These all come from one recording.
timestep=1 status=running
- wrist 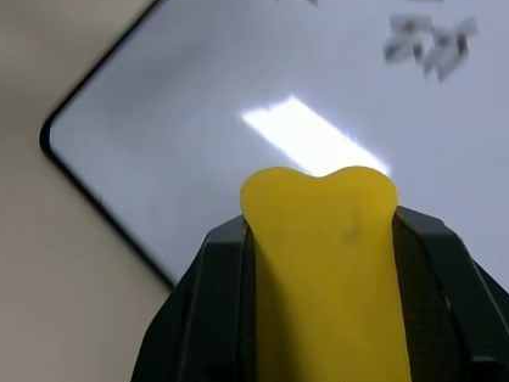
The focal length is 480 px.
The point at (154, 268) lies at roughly 170 millimeters from the camera.
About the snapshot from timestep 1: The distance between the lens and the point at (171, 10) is 195 millimeters.
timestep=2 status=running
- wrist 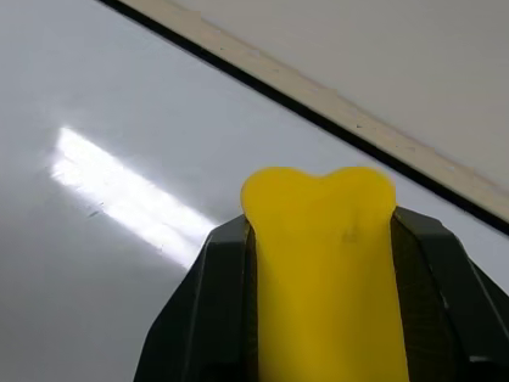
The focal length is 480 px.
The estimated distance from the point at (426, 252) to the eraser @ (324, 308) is 22 millimeters.
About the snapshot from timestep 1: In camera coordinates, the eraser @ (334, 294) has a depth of 89 millimeters.
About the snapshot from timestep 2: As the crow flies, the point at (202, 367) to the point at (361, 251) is 43 millimeters.
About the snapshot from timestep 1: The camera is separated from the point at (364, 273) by 90 millimeters.
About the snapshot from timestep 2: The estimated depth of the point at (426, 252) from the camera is 78 millimeters.
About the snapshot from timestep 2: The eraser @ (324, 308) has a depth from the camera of 88 millimeters.
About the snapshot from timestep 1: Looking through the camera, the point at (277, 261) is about 92 millimeters away.
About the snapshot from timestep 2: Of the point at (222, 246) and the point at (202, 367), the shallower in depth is the point at (202, 367).
